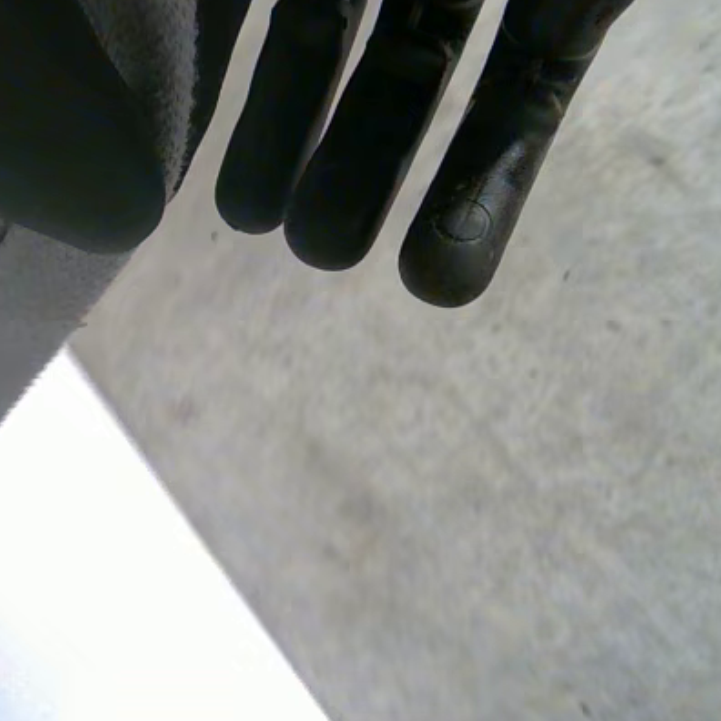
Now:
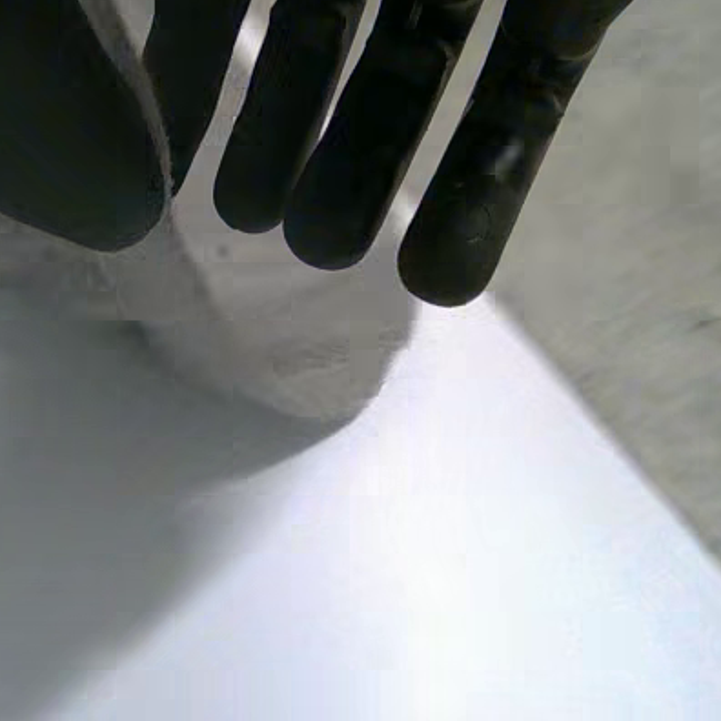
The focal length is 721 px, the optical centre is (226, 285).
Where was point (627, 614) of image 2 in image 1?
out of view
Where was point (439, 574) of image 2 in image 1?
out of view
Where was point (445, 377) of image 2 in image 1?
[120, 616]
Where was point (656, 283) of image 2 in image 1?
[298, 520]
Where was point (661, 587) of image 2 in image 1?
out of view
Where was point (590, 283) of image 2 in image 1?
[256, 517]
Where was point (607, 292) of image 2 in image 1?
[267, 525]
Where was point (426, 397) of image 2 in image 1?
[98, 638]
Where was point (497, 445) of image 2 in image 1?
[156, 669]
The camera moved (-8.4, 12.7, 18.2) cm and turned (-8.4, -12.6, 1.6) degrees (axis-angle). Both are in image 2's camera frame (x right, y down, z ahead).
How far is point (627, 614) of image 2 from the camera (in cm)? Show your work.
In image 1: out of view, so can't triangulate
Estimated depth ≈ 41.1 cm
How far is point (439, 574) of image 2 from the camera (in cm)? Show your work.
In image 1: out of view, so can't triangulate
Estimated depth ≈ 34.1 cm
